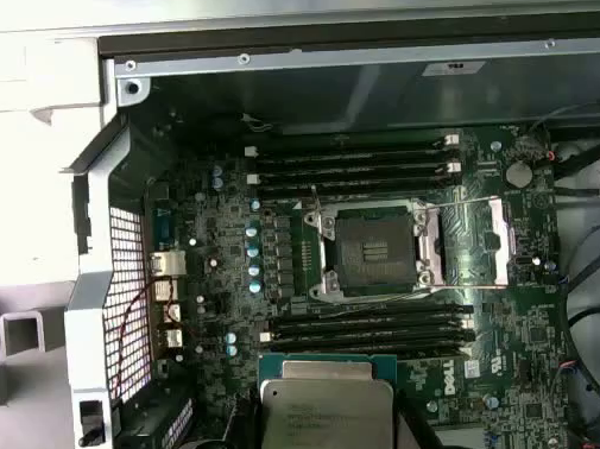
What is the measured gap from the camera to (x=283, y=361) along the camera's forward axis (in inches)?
5.85

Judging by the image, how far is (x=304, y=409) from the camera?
14.6 centimetres

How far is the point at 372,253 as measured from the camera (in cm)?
35.1

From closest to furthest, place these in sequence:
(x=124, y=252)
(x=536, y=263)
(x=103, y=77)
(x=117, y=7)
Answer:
(x=103, y=77)
(x=124, y=252)
(x=536, y=263)
(x=117, y=7)

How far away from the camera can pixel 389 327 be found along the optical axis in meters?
0.348

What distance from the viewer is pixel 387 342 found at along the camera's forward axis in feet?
1.137

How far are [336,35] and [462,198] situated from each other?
195 mm

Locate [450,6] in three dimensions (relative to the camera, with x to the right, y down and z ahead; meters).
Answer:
(0.123, -0.177, 0.392)

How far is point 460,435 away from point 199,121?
0.291 metres

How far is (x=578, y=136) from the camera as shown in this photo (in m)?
0.383

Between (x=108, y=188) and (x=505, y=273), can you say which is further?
(x=505, y=273)

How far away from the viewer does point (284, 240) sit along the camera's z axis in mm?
348

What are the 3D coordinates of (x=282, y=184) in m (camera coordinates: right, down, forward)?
(-0.013, -0.029, 0.356)

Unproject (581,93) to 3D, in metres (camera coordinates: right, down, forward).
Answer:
(0.177, -0.082, 0.299)

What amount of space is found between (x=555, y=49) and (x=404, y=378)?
240mm

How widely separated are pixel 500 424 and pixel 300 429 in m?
0.270

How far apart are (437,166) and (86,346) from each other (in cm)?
26.9

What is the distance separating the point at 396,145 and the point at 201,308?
0.621 ft

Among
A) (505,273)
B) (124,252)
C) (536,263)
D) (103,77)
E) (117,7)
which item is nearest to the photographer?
(103,77)

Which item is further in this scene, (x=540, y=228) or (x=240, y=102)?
(x=540, y=228)

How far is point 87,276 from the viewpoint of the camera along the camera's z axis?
0.702 ft

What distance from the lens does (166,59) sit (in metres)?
0.210

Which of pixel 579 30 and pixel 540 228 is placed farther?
pixel 540 228
